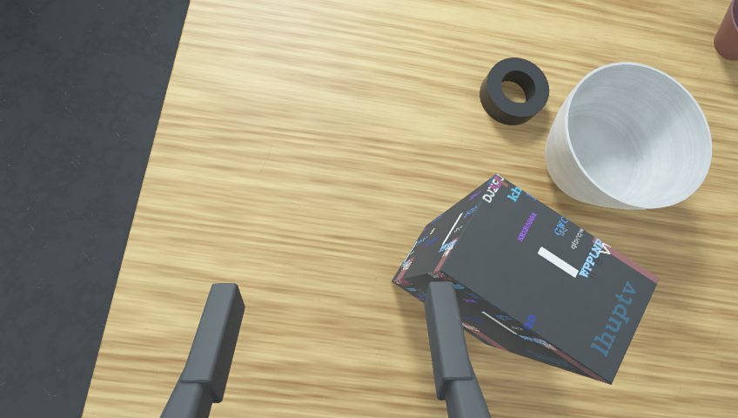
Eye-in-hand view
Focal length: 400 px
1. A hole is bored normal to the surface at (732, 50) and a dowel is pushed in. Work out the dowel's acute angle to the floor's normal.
60°
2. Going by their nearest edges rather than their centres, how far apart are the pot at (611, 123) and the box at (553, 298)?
8 cm
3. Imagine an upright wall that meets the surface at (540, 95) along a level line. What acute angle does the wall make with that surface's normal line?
1°
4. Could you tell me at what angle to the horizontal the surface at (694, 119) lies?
84°
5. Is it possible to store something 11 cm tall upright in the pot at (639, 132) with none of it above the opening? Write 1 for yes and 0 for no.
0
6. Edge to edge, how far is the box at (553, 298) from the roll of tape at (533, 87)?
12 cm
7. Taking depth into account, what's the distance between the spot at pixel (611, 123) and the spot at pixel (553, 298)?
27 cm
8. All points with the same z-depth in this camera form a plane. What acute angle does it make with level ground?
13°
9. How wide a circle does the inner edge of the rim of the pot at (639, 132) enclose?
12 cm
